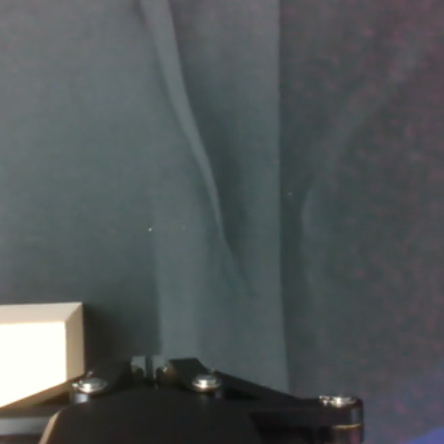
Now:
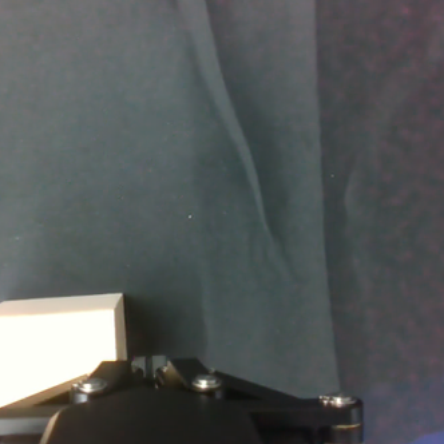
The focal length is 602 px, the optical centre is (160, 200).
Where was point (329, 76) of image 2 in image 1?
[291, 96]
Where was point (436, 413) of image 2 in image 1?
[383, 429]
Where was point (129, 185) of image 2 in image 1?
[91, 196]
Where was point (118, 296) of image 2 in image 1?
[77, 305]
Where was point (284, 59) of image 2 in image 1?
[247, 78]
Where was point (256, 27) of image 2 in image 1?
[221, 45]
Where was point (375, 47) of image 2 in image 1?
[337, 69]
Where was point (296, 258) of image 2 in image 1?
[252, 273]
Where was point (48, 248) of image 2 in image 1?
[10, 255]
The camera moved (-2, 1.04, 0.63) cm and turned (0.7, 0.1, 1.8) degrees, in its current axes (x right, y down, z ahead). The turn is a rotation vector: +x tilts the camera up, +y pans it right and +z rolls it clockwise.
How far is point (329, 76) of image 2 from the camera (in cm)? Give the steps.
Match in image 1: (291, 96)
Lens distortion: small
Without the rotation = (291, 96) rotated by (-0.7, -0.1, -1.8) degrees = (286, 100)
Shift in x = 286 - 329 = -43 px
Pixels from centre = 286 - 160 = 126 px
Depth = (focal length × move right - pixels from centre × move ahead) / shift = (602 × (-2) - 126 × 0.63) / (-43) = (-1204 - 79.38) / (-43) = -1283.38 / (-43) = 29.8 cm
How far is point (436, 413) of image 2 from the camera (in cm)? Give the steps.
Match in image 1: (383, 429)
Lens distortion: small
Without the rotation = (383, 429) rotated by (-0.7, -0.1, -1.8) degrees = (390, 430)
Shift in x = 390 - 436 = -46 px
Pixels from centre = 390 - 160 = 230 px
Depth = (focal length × move right - pixels from centre × move ahead) / shift = (602 × (-2) - 230 × 0.63) / (-46) = (-1204 - 144.9) / (-46) = -1348.9 / (-46) = 29.3 cm
